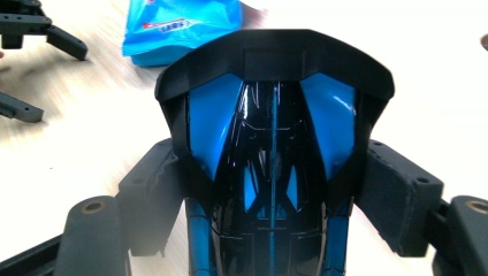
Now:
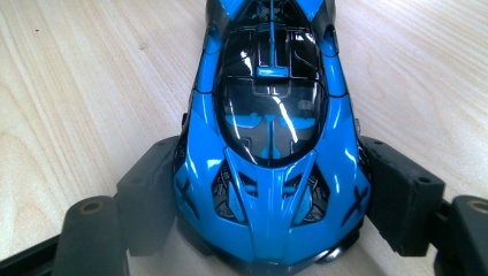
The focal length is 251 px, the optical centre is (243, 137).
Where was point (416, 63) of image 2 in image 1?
hidden
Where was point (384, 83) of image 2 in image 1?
hidden
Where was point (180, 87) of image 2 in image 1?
hidden
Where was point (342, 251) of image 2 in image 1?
out of view
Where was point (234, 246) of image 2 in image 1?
out of view
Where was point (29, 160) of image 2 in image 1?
out of view
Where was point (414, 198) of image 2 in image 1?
on the gripper
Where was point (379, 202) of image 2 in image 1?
on the gripper
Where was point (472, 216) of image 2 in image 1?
on the gripper
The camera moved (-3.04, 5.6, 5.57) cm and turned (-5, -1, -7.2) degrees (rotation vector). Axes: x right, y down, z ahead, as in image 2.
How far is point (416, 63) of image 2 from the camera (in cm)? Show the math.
Match in image 1: hidden, so can't triangulate
Estimated depth ≈ 14.0 cm
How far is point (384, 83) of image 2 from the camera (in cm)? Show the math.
Match in image 1: hidden, so can't triangulate
Estimated depth ≈ 13.3 cm
